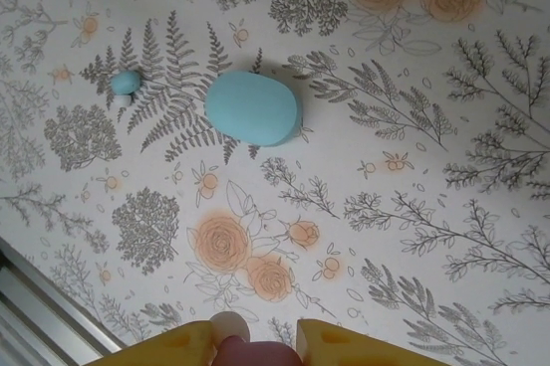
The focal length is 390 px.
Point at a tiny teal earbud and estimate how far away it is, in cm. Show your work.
Pixel: (125, 82)
Edges: (111, 83), (140, 83)
Size in the image = 140 - 111 = 29 px
Actual size ~ 2.1 cm
Distance = focal length * actual size / size in the image = 390 * 2.1 / 29 = 28.2 cm
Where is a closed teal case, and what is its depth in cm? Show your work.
Pixel: (252, 108)
Edges: (242, 142), (265, 76)
Size in the image = sqrt((265 - 242)**2 + (142 - 76)**2) = 70 px
Actual size ~ 4.1 cm
Distance = focal length * actual size / size in the image = 390 * 4.1 / 70 = 22.8 cm
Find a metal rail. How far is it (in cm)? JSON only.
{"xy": [18, 301], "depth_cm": 33.1}
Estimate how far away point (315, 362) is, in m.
0.070
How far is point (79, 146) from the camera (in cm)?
30.3
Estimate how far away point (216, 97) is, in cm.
23.7
